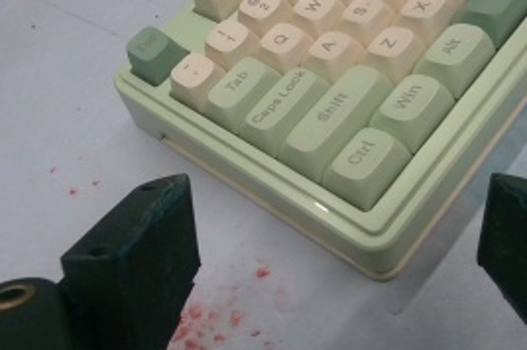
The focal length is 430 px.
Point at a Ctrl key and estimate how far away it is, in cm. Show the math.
Pixel: (368, 164)
Endpoints: (344, 195), (389, 135)
Size in pixels = sqrt((389 - 344)^2 + (195 - 135)^2) = 75 px
Physical size: about 2.2 cm
Distance from the camera = focal length * physical size / size in pixels = 430 * 2.2 / 75 = 12.6 cm
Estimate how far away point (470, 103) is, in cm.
13.0
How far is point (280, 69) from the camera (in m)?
0.153
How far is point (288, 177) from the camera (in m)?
0.133
